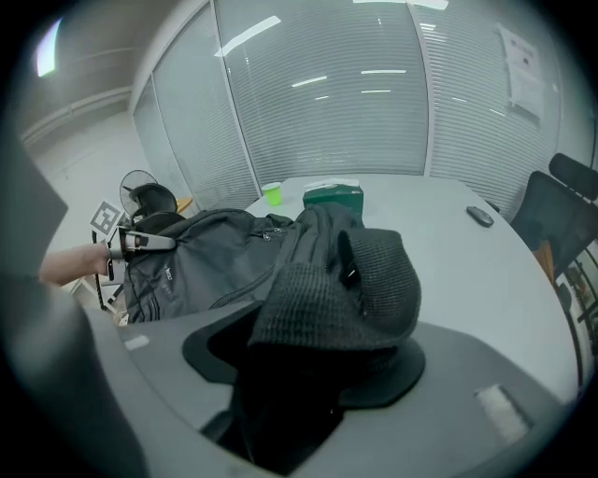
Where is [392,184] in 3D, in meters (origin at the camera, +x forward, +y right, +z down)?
(0.510, 0.382, -0.214)

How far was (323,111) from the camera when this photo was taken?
0.573m

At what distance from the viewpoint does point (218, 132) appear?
82.3cm

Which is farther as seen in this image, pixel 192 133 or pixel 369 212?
pixel 192 133

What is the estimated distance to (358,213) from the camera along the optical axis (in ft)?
1.170

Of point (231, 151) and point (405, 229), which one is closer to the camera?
point (405, 229)

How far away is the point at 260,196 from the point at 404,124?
40.05 inches

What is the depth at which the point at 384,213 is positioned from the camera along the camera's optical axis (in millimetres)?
358

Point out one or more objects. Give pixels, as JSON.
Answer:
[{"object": "padded strap", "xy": [346, 290]}]

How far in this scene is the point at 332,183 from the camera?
14.19 inches

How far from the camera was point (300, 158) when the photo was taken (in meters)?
0.777

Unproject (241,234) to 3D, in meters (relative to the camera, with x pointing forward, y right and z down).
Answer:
(0.299, -0.132, -0.002)

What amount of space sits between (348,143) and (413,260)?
668 millimetres

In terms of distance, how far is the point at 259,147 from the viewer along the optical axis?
0.814 meters

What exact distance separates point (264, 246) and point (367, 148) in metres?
0.709

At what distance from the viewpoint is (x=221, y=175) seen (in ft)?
3.533

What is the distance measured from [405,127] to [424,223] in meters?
0.545
